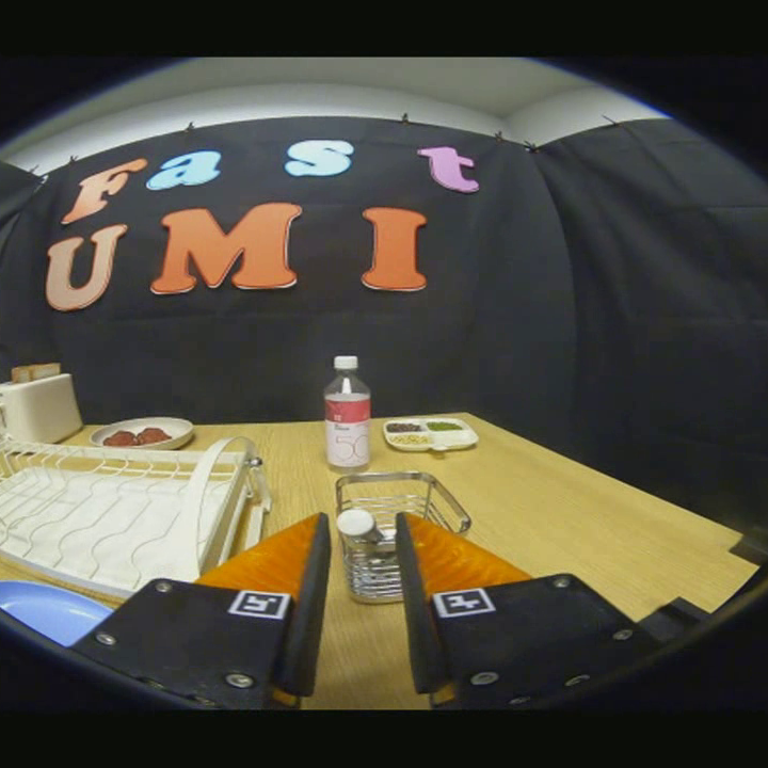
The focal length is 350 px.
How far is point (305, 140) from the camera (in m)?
0.63
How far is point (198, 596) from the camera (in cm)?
7.0
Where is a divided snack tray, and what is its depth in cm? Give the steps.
Location: (431, 433)
Edges: (383, 435), (477, 435)
Size in pixels = 477 − 383 = 94 px
True size ≈ 15.8 cm
Depth = focal length × true size / size in pixels = 350 × 15.8 / 94 = 58.8 cm
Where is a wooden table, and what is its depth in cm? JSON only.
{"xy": [568, 523], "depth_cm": 27.1}
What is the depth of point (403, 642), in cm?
15.9
